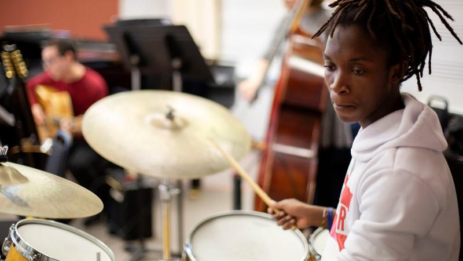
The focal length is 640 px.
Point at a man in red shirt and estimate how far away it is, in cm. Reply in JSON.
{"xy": [81, 101], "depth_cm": 345.5}
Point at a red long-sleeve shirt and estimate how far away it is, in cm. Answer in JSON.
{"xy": [74, 89], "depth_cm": 345.8}
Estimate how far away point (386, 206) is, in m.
1.60
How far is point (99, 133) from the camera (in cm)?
218.8
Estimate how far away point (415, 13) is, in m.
1.69
